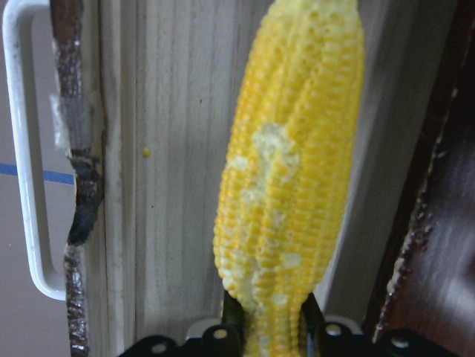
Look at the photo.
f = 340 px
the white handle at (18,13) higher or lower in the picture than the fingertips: Higher.
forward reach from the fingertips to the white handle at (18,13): 0.006 m.
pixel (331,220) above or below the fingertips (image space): Above.
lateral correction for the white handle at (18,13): Left.
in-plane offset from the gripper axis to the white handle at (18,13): 0.111 m left, then 0.132 m up.
